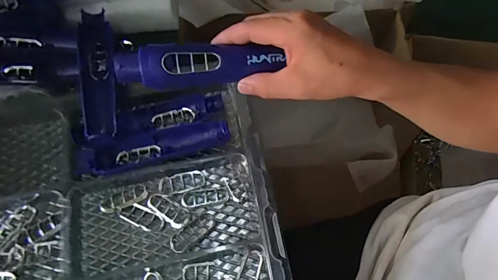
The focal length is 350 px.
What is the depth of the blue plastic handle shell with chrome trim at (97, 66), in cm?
42.2
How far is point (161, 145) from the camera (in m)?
0.40
